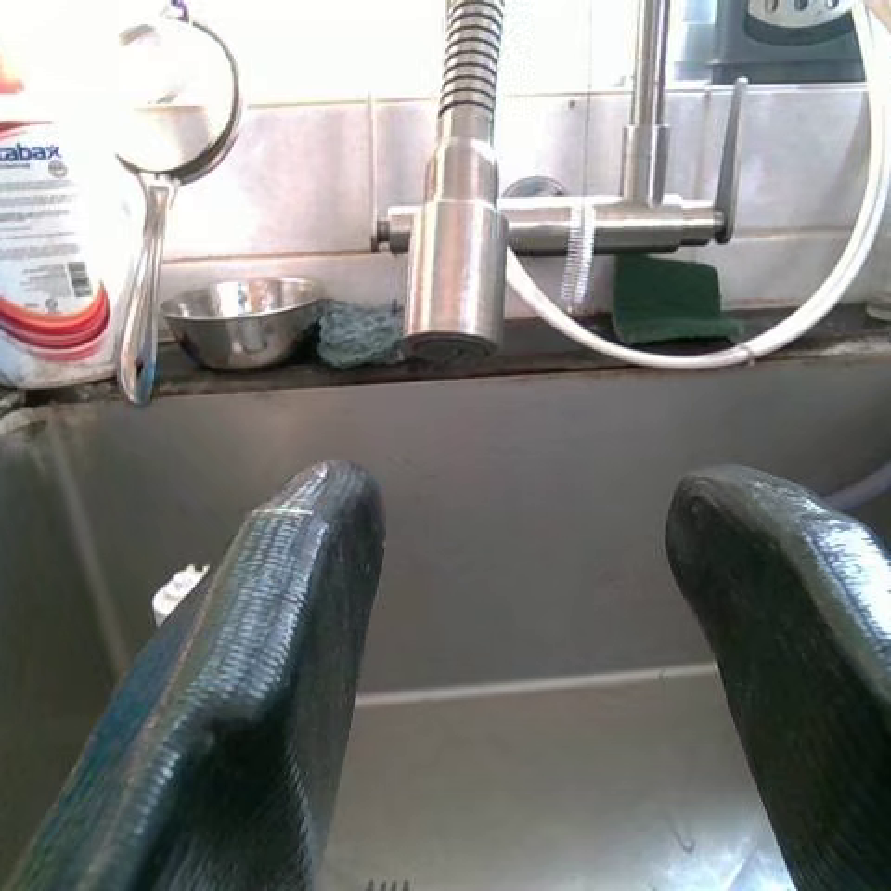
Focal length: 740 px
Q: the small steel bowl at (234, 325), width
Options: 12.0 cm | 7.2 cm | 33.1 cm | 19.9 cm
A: 7.2 cm
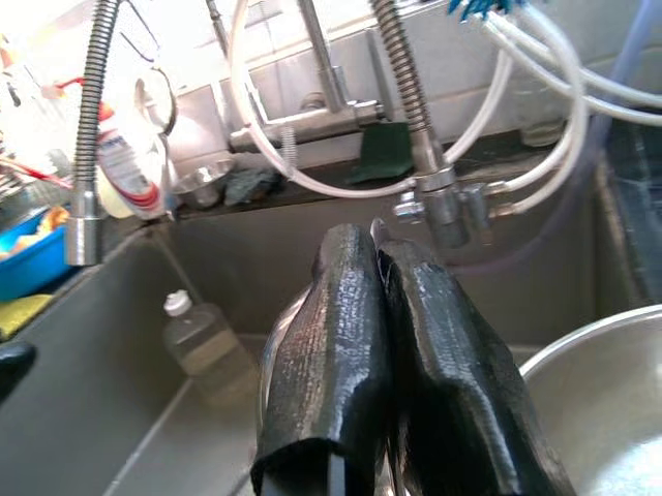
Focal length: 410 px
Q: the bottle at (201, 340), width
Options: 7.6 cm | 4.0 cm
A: 7.6 cm
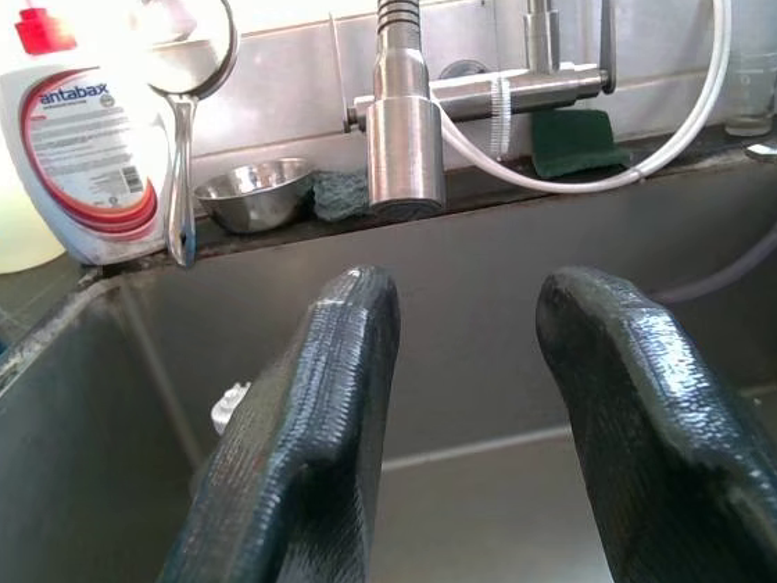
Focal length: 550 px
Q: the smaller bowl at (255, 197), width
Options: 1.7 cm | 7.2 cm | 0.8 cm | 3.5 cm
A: 7.2 cm
